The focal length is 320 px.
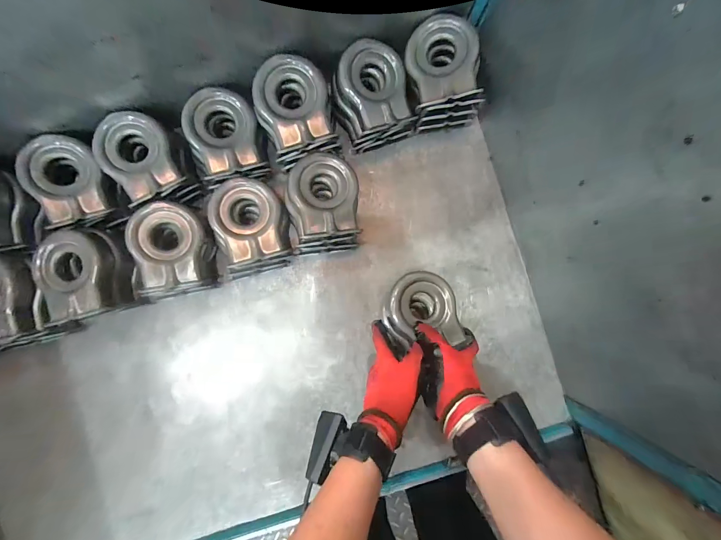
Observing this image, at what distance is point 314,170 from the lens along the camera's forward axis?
0.451m

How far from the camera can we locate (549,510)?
267 millimetres

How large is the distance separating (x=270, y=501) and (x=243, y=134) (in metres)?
0.552

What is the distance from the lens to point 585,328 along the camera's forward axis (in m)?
0.426

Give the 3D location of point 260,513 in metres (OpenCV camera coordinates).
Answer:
(-0.155, 0.378, 0.502)

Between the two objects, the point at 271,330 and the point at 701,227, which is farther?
the point at 271,330

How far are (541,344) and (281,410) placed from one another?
42.7cm

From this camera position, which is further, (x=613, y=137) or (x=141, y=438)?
(x=141, y=438)

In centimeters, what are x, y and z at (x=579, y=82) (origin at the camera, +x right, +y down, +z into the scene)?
(21.9, -18.7, 32.4)

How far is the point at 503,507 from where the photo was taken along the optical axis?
0.951ft

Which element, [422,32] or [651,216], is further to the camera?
[422,32]

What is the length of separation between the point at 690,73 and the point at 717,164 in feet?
0.216

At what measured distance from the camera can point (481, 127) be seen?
52.0 cm

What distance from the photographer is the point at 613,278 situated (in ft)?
1.151

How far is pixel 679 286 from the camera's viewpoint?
28.0 cm

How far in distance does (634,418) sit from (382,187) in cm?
44.5

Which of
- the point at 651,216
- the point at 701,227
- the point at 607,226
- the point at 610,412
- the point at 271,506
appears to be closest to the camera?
the point at 701,227

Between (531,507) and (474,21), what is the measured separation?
56.8 centimetres

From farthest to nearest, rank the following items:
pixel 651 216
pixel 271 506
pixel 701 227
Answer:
pixel 271 506 > pixel 651 216 > pixel 701 227

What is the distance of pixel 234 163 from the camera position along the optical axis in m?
0.446

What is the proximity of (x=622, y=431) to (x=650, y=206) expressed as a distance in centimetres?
29.6

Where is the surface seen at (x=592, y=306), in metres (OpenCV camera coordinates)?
(0.286, 0.045, 0.399)

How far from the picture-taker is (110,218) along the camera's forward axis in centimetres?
48.8
